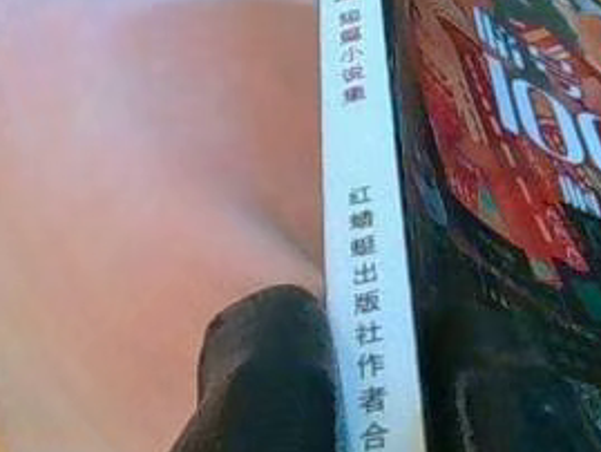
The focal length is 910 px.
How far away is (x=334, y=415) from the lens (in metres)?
0.07

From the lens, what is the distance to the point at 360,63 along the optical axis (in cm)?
9.9

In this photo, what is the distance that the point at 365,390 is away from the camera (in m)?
0.08

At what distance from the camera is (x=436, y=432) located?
7.5 centimetres

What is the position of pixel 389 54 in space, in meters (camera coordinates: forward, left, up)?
(0.101, -0.010, 0.019)

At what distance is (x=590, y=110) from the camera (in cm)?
20.3

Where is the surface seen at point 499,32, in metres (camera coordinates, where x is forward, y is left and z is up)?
(0.196, -0.043, 0.042)

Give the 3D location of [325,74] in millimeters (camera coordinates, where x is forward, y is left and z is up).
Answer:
(99, -3, 17)

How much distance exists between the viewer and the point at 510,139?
0.556 ft

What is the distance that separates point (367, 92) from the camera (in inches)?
3.80

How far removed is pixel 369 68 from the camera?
0.10 meters

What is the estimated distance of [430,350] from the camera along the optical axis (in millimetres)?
82
